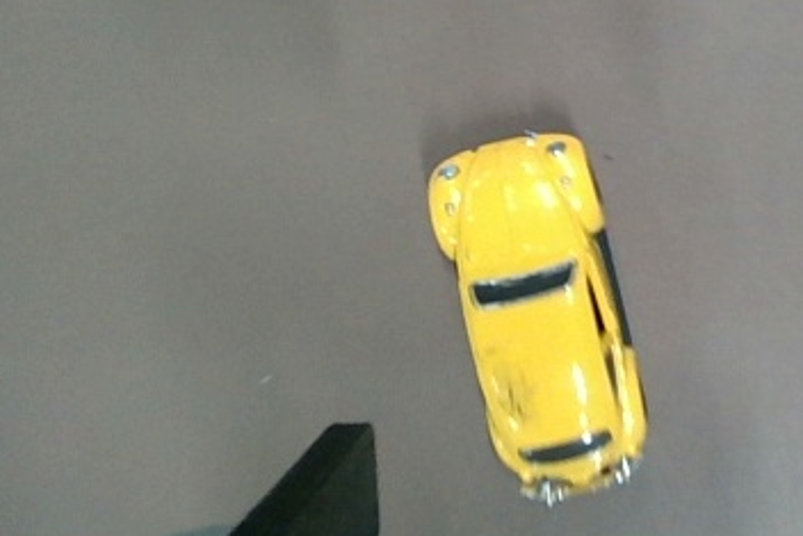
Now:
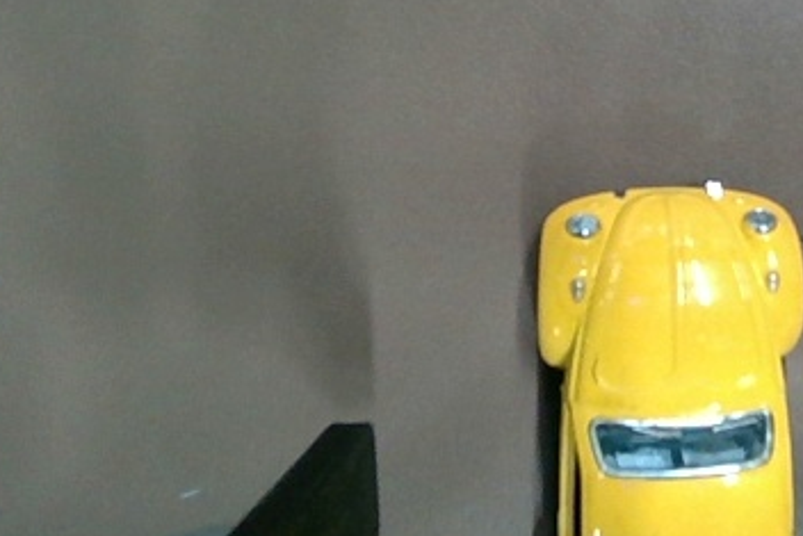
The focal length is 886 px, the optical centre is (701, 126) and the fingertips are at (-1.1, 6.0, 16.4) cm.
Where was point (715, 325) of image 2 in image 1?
[533, 216]
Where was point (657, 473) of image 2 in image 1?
[509, 304]
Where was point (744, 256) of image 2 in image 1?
[547, 172]
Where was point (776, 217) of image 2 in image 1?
[567, 144]
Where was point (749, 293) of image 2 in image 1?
[552, 193]
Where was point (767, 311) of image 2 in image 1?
[565, 203]
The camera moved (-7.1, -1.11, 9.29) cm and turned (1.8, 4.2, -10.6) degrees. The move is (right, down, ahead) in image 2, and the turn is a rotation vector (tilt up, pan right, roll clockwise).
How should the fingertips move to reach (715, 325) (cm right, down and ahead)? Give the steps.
Same point in image 1: (533, 216)
Lens distortion: small
Without the rotation = (533, 216) rotated by (-1.8, -4.2, 10.6) degrees = (448, 207)
Parallax in x = 448 - 715 = -267 px
Pixels from centre = 448 - 701 = -253 px
Depth = (focal length * move right - pixels from centre * move ahead) / parallax = (886 * (-7.1) - (-253) * 9.29) / (-267) = (-6290.6 - (-2350.37)) / (-267) = -3940.23 / (-267) = 14.8 cm
Right of the camera = (x - centre x) * depth / focal length = (715 - 701) * 14.8 / 886 = 0.2 cm
Down from the camera = (y - centre y) * depth / focal length = (325 - 126) * 14.8 / 886 = 3.3 cm
Offset = (right, down, depth) - fingertips = (0.2, 3.3, 14.8) - (-1.1, 6.0, 16.4) = (1.3, -2.7, -1.6) cm
Is that point where the fingertips would close? no
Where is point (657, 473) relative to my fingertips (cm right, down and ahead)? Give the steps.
Same point in image 1: (509, 304)
Lens distortion: small
Without the rotation = (509, 304) rotated by (-1.8, -4.2, 10.6) degrees = (406, 291)
Parallax in x = 406 - 657 = -251 px
Pixels from centre = 406 - 701 = -295 px
Depth = (focal length * move right - pixels from centre * move ahead) / parallax = (886 * (-7.1) - (-295) * 9.29) / (-251) = (-6290.6 - (-2740.55)) / (-251) = -3550.05 / (-251) = 14.1 cm
Right of the camera = (x - centre x) * depth / focal length = (657 - 701) * 14.1 / 886 = -0.7 cm
Down from the camera = (y - centre y) * depth / focal length = (473 - 126) * 14.1 / 886 = 5.5 cm
Offset = (right, down, depth) - fingertips = (-0.7, 5.5, 14.1) - (-1.1, 6.0, 16.4) = (0.4, -0.5, -2.3) cm
Is that point where the fingertips would close? yes
